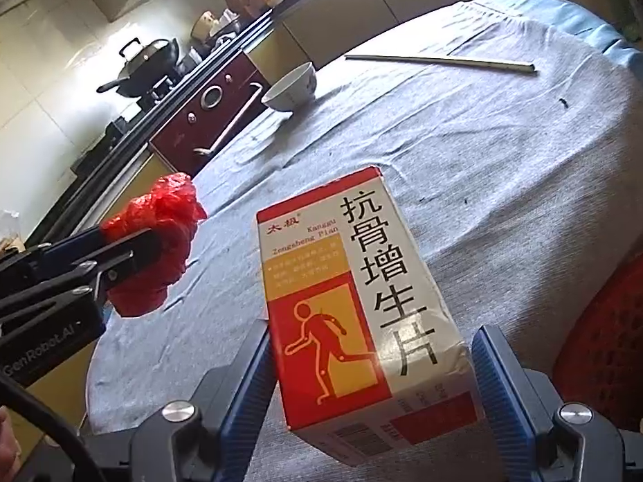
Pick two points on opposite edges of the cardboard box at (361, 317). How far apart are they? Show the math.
Real size ≈ 4.5 cm
Edges: (273, 350), (437, 289)
Apparent size = √((437 - 273)² + (350 - 289)²) = 175 px
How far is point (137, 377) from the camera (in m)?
0.423
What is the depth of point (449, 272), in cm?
26.8
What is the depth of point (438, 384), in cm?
9.2
